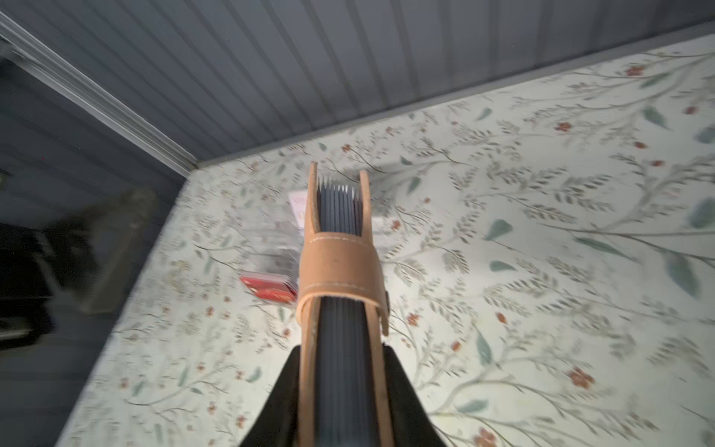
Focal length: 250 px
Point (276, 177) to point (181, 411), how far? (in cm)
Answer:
38.5
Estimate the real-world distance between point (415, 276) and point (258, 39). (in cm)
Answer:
41.6
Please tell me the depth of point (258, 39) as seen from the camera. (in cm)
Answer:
40.5
